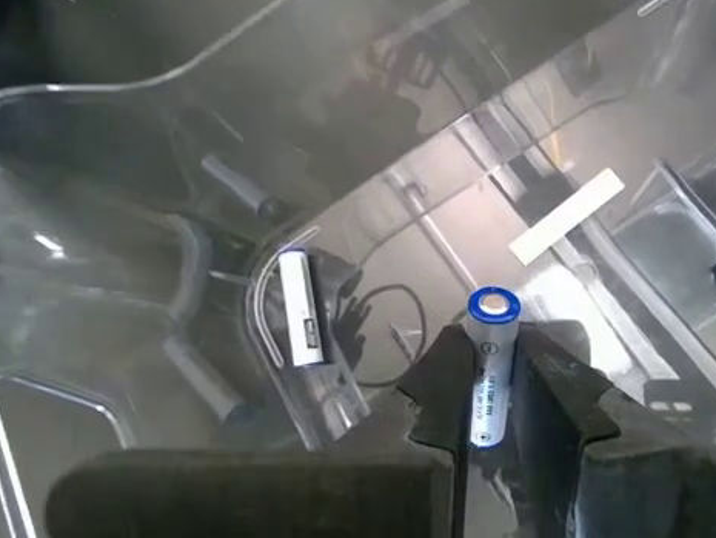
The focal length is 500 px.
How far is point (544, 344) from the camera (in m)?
0.093
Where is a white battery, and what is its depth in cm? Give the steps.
Pixel: (488, 387)
Endpoints: (494, 285), (494, 446)
Size in pixels = 446 - 285 = 161 px
Actual size ~ 3.5 cm
Distance = focal length * actual size / size in pixels = 500 * 3.5 / 161 = 10.9 cm
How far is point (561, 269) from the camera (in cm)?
18.1
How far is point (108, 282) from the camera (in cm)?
21.9
